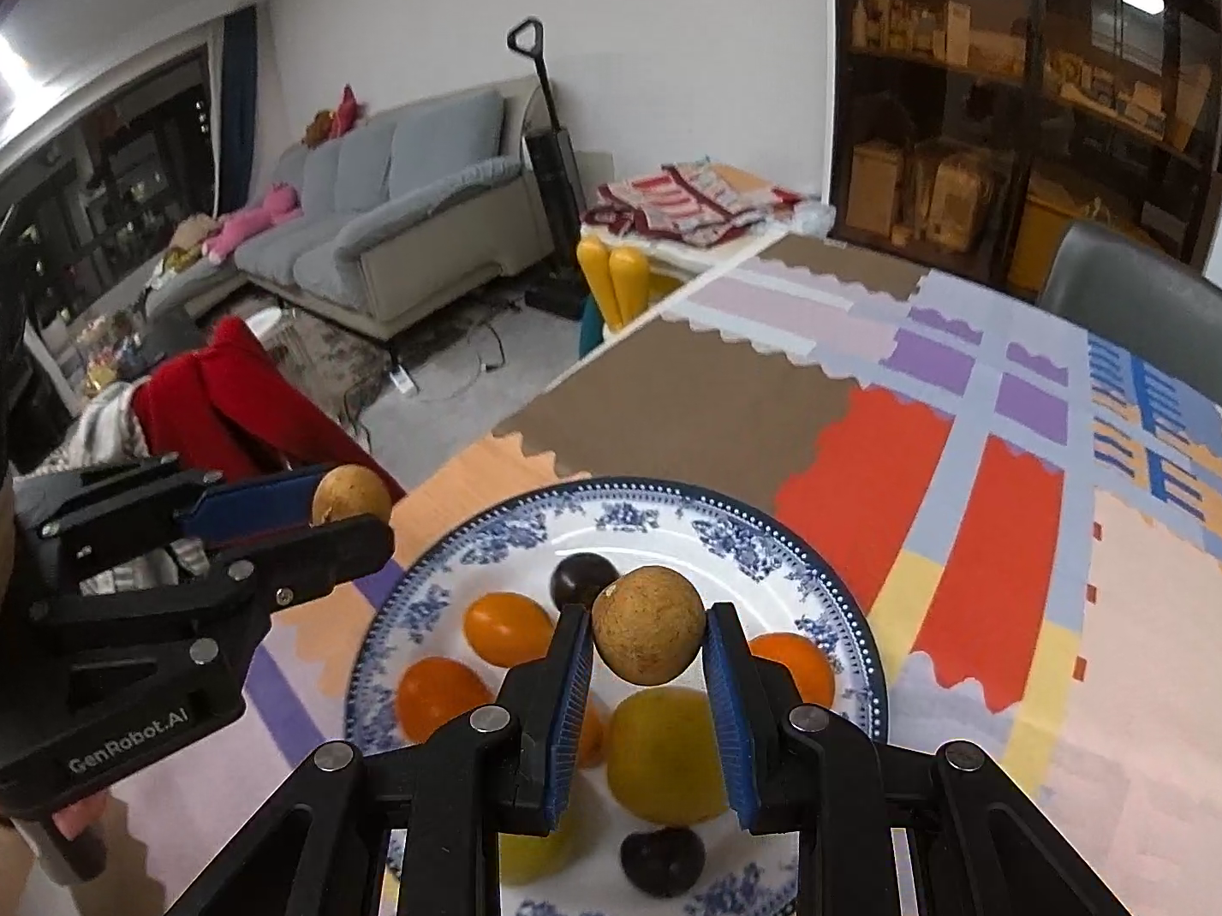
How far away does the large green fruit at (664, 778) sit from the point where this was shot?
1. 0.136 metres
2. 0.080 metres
1
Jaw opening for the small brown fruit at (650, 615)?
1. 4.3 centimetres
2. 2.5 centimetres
2
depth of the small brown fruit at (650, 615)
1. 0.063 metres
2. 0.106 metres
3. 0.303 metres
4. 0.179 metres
2
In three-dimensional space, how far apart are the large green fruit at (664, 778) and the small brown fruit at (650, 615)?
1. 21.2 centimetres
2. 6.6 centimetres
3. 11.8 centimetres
2
